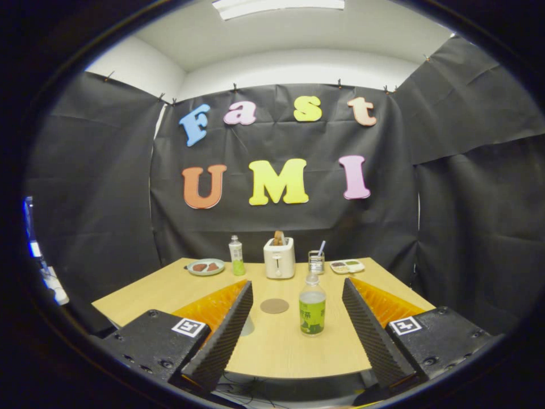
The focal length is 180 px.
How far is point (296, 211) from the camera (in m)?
1.03
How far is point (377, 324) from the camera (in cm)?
7.3
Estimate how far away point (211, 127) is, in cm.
103.6
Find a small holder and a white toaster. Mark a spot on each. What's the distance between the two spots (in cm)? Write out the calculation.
Small holder: at (317, 261), depth ≈ 78.2 cm
White toaster: at (279, 258), depth ≈ 72.9 cm
Difference in the image plane ≈ 16.4 cm
Depth difference = 78.2 − 72.9 = 5.3 cm
Straight-line distance = √(difference in the image plane² + depth difference²) = √(16.4² + 5.3²) = 17.2 cm
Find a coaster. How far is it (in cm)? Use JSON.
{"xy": [275, 305], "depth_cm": 51.5}
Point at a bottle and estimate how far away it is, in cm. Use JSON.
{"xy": [312, 307], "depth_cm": 34.0}
